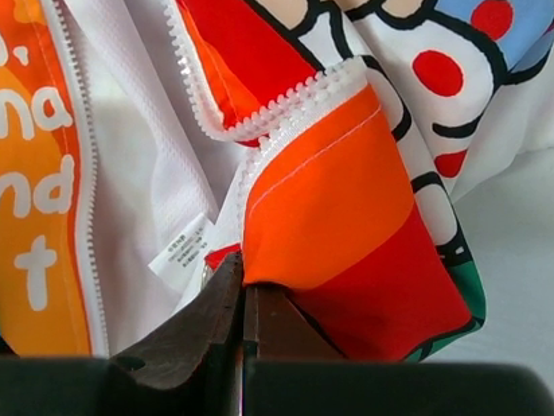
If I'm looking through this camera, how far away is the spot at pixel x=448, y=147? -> about 14.3 cm
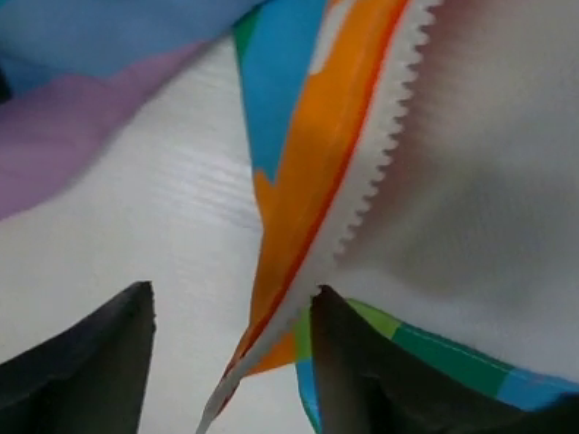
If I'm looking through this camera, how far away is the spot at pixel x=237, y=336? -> about 22.2 cm
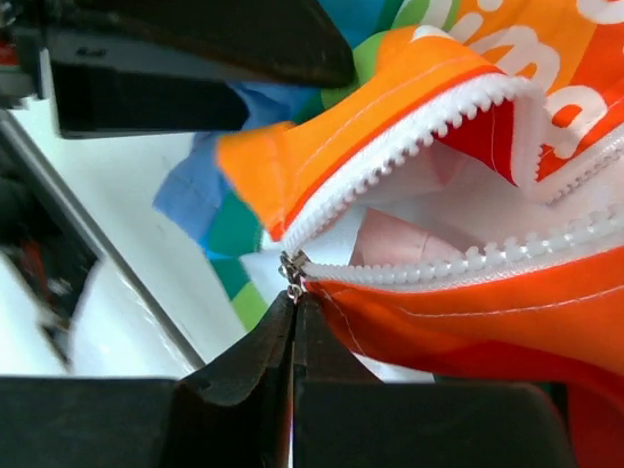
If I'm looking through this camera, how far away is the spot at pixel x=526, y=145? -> about 12.5 cm
